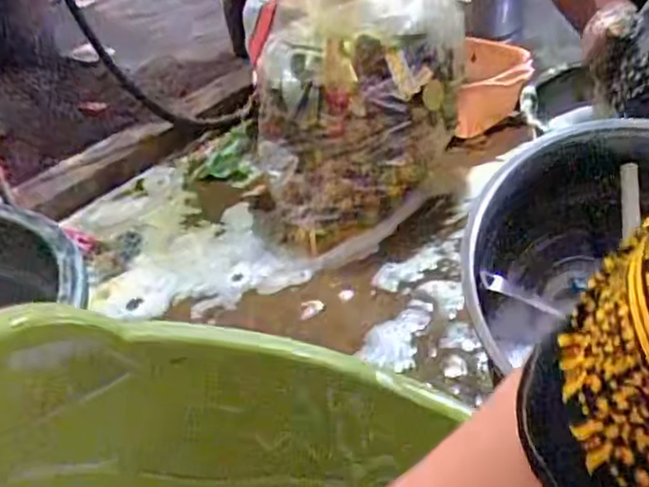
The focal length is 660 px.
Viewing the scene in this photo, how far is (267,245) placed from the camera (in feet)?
3.571

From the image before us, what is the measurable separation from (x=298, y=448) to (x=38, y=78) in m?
1.146

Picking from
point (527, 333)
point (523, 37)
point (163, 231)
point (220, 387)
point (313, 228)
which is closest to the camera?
point (220, 387)

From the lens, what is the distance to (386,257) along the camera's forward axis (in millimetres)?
1017

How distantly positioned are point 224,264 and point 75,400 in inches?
23.99

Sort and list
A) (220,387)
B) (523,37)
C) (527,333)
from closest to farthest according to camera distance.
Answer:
(220,387) → (527,333) → (523,37)

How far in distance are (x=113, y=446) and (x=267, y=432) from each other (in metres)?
0.106

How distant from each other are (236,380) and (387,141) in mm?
637

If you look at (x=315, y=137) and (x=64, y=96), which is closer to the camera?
(x=315, y=137)

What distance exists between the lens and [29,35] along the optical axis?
4.222 feet

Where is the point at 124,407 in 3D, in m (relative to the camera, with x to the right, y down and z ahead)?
(-0.138, 0.114, 0.469)

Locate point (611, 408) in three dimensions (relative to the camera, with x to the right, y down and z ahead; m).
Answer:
(0.082, 0.047, 0.180)

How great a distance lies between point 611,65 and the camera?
1010 mm

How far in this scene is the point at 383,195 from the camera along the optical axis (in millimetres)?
1069

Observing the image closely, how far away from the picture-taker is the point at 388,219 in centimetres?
107.2

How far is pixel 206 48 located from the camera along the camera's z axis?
7.158 feet

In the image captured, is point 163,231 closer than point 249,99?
Yes

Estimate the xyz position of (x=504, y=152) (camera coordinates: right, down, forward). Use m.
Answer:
(0.344, -0.174, 1.238)

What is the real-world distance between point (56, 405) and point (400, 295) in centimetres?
57.5

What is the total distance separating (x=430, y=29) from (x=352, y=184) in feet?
1.173

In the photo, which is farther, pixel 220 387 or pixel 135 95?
pixel 135 95

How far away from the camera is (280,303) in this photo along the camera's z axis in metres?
0.969

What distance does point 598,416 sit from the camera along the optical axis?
18.2 cm
